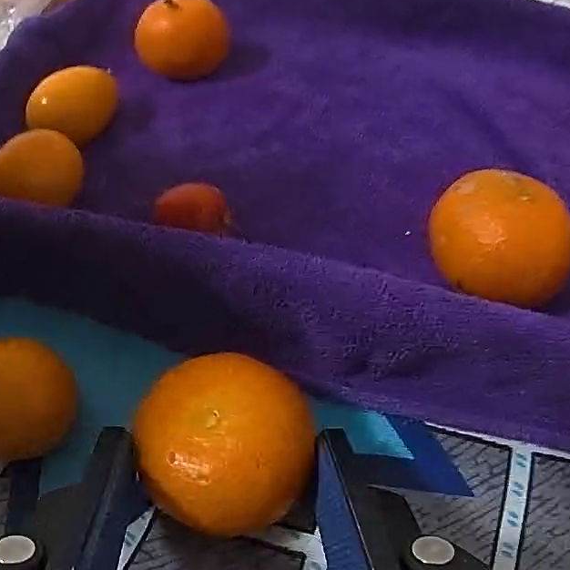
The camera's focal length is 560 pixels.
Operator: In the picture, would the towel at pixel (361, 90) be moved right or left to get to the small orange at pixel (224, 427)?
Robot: Left.
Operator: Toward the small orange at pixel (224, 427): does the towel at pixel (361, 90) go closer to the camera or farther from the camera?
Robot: Closer.
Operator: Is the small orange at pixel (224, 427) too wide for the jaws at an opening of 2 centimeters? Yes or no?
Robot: Yes.
